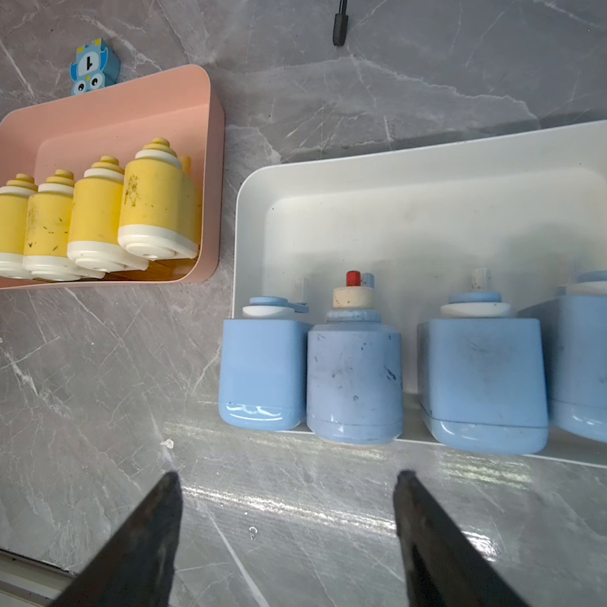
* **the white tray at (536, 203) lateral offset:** 18 centimetres to the right
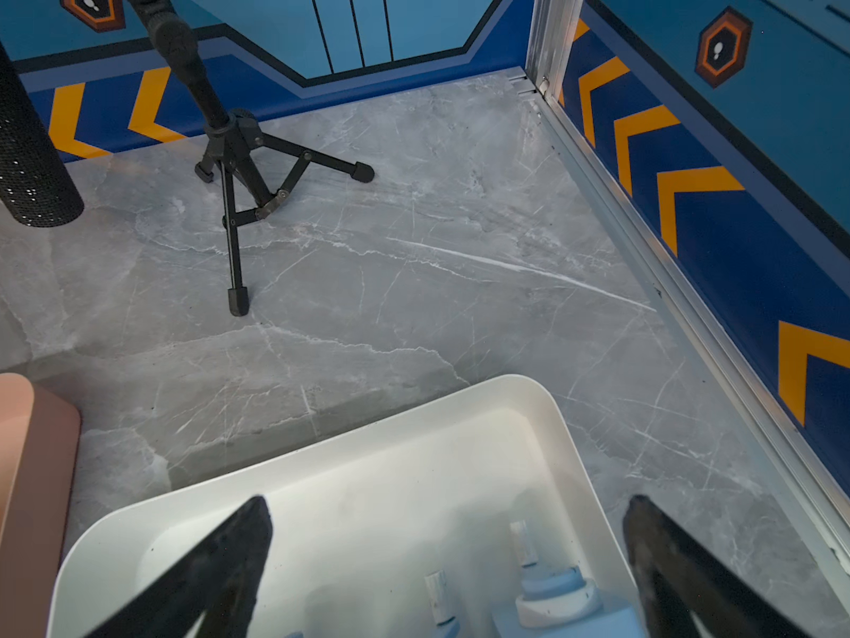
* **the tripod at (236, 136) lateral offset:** 16 centimetres to the left
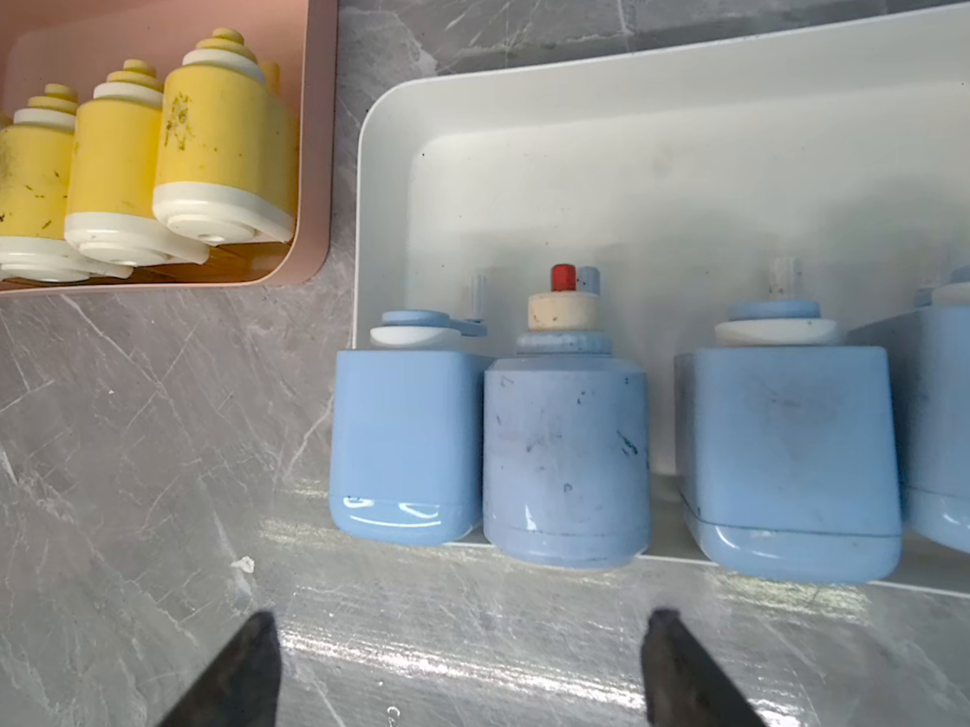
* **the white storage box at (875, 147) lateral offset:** 17 centimetres to the right
